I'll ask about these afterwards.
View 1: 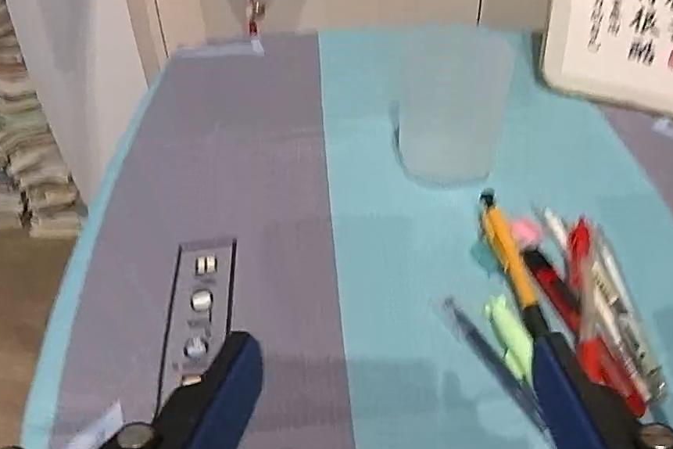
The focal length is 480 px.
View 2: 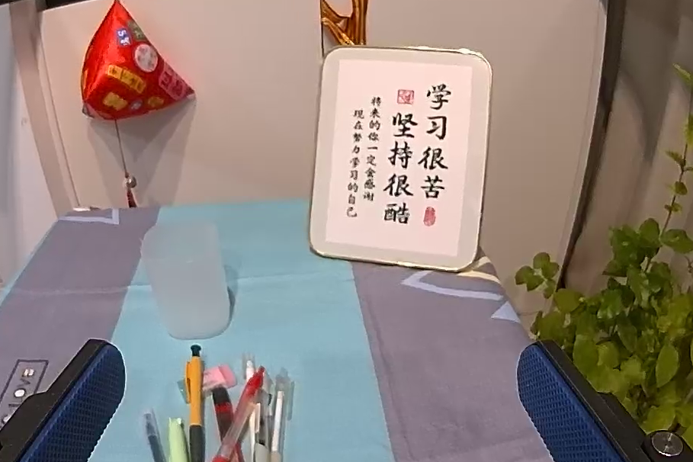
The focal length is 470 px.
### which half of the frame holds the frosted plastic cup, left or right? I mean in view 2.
left

